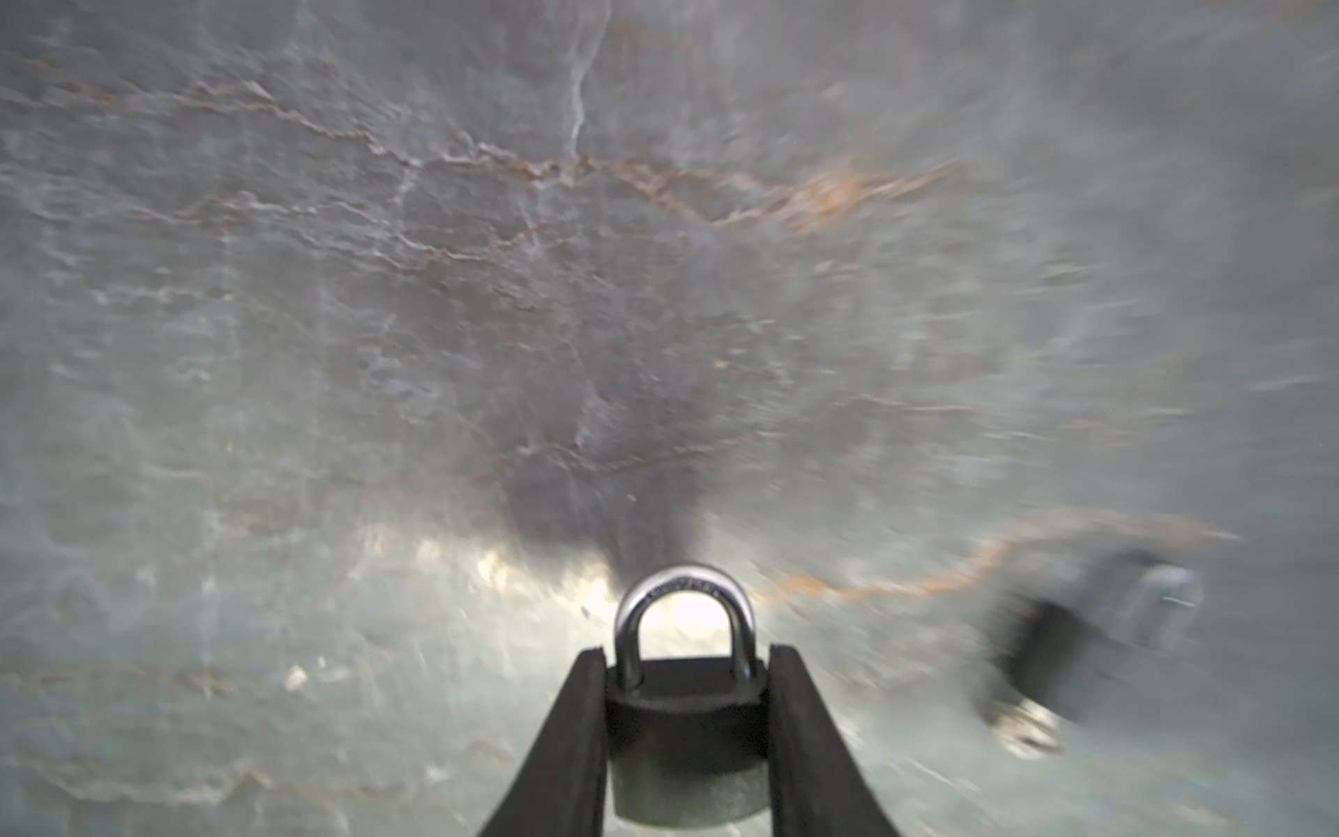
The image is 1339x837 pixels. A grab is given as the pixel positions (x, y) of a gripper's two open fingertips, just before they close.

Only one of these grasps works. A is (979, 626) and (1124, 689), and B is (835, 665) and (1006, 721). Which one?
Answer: A

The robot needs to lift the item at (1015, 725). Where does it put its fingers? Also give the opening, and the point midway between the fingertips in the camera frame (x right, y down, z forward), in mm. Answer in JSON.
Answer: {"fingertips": [[974, 631], [1126, 688]], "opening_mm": 71, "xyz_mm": [126, 78, 157]}

